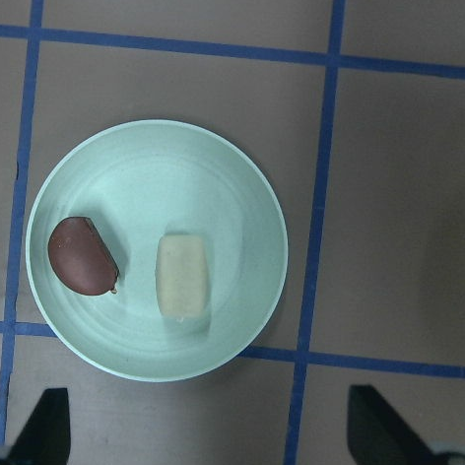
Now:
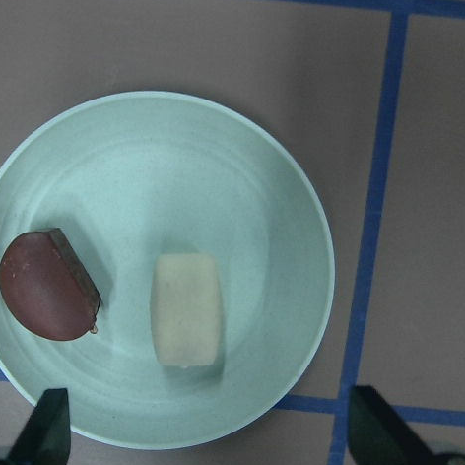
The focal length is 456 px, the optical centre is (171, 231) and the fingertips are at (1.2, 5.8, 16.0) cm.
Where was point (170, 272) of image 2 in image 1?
[170, 245]
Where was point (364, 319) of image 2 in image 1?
[314, 288]
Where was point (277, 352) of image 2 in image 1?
[249, 310]
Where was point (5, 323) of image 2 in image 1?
[48, 288]
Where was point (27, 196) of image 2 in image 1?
[66, 195]
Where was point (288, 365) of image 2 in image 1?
[256, 318]
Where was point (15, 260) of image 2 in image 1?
[61, 235]
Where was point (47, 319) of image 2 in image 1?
[82, 278]
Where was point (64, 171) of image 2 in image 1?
[94, 177]
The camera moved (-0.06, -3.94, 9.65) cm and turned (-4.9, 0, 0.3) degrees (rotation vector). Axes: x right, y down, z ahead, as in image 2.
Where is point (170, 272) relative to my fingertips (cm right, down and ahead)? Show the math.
Same point in image 1: (170, 245)
Lens distortion: small
Corrected for the turn = (170, 245) rotated by (4.9, 0, -0.3) degrees = (170, 206)
Parallax in y = 206 − 272 = -66 px
Pixels from centre = 206 − 231 = -25 px
Depth = (focal length × move down − pixels from centre × move ahead) / parallax = (456 × (-3.94) − (-25) × 9.65) / (-66) = (-1796.64 − (-241.25)) / (-66) = -1555.39 / (-66) = 23.6 cm
Right of the camera = (x − centre x) × depth / focal length = (170 − 171) × 23.6 / 456 = -0.1 cm
Down from the camera = (y − centre y) × depth / focal length = (272 − 231) × 23.6 / 456 = 2.1 cm
Offset = (right, down, depth) − fingertips = (-0.1, 2.1, 23.6) − (1.2, 5.8, 16.0) = (-1.3, -3.7, 7.6) cm
Would the fingertips close on that exact spot? no
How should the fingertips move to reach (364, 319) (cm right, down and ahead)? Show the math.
Same point in image 1: (314, 288)
Lens distortion: small
Corrected for the turn = (314, 288) rotated by (4.9, 0, -0.3) degrees = (313, 248)
Parallax in y = 248 − 319 = -71 px
Pixels from centre = 248 − 231 = 17 px
Depth = (focal length × move down − pixels from centre × move ahead) / parallax = (456 × (-3.94) − 17 × 9.65) / (-71) = (-1796.64 − 164.05) / (-71) = -1960.69 / (-71) = 27.6 cm
Right of the camera = (x − centre x) × depth / focal length = (364 − 171) × 27.6 / 456 = 11.7 cm
Down from the camera = (y − centre y) × depth / focal length = (319 − 231) × 27.6 / 456 = 5.3 cm
Offset = (right, down, depth) − fingertips = (11.7, 5.3, 27.6) − (1.2, 5.8, 16.0) = (10.5, -0.5, 11.6) cm
Would the fingertips close on that exact spot? no
